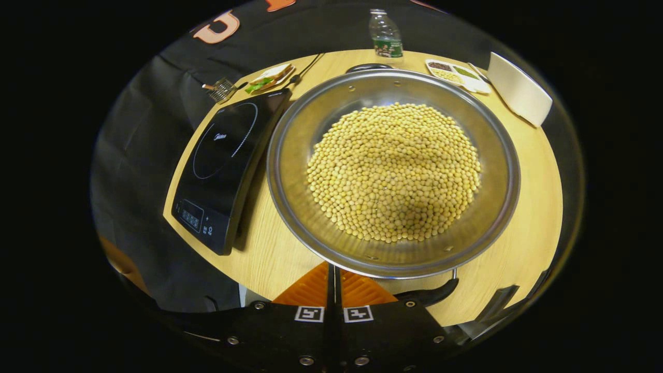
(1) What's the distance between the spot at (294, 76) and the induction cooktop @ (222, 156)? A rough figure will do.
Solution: Roughly 0.29 m.
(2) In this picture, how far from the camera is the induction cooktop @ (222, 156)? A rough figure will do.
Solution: Roughly 0.23 m.
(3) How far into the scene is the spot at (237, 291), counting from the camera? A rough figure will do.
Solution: Roughly 0.93 m.
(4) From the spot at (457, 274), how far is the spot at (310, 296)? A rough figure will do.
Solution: Roughly 0.17 m.
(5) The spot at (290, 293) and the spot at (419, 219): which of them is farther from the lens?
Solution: The spot at (419, 219).
